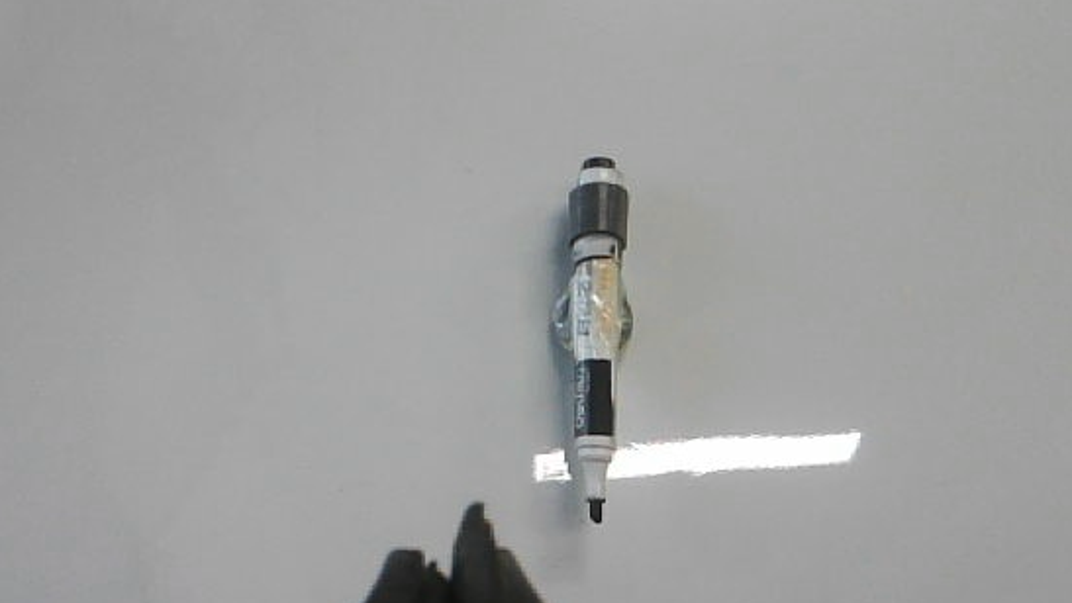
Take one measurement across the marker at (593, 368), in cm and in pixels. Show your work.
Physical size ≈ 13.5 cm
Edge pixels: (593, 157), (593, 521)
Size in the image = 521 - 157 = 364 px
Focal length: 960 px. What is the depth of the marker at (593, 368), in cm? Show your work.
Distance from the camera = focal length × physical size / size in the image = 960 × 13.5 / 364 = 35.6 cm
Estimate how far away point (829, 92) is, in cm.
38.5
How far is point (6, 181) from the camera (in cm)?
38.5
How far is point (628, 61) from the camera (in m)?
0.388
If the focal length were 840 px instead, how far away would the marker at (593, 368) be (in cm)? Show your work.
Distance from the camera = focal length × physical size / size in the image = 840 × 13.5 / 364 = 31.2 cm
